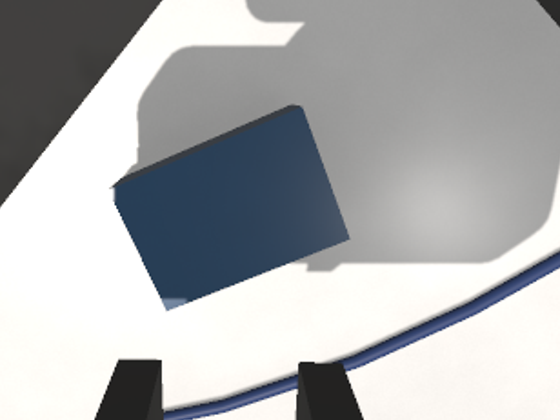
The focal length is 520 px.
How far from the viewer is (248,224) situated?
14.6 cm

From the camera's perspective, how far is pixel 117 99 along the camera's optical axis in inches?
6.07

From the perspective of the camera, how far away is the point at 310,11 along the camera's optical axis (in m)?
0.156

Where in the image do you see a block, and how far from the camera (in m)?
[231,208], 0.144 m

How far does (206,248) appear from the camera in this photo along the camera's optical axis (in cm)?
14.6

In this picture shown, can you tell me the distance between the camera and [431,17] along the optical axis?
0.528 ft

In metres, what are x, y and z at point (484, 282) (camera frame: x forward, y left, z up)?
(0.182, -0.065, -0.025)

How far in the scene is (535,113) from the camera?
0.171 m

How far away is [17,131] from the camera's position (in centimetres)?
15.5

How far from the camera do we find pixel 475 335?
186 millimetres
